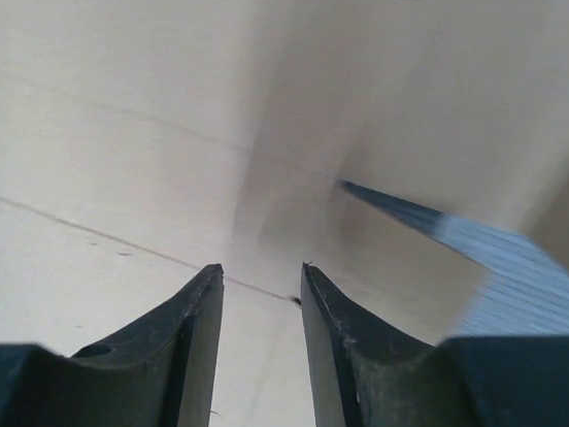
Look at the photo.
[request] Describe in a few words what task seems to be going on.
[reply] Possibly handling pale, cardboard-like flaps
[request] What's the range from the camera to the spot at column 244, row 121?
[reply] 5.9 inches
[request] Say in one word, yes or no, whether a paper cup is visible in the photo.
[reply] No
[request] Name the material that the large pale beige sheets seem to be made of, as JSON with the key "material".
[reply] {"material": "cardboard"}
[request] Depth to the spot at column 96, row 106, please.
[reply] 6.2 inches
